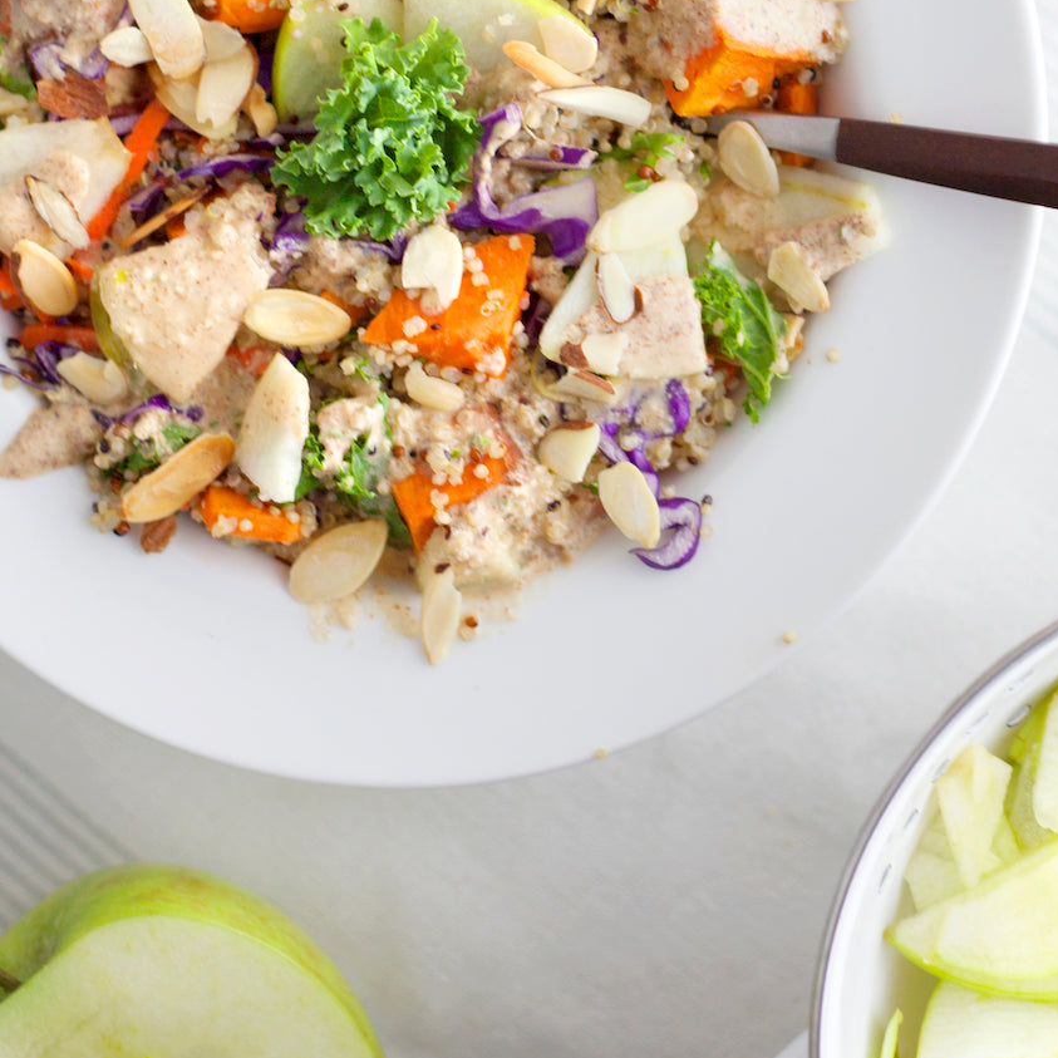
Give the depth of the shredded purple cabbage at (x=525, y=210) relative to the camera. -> ~340 mm
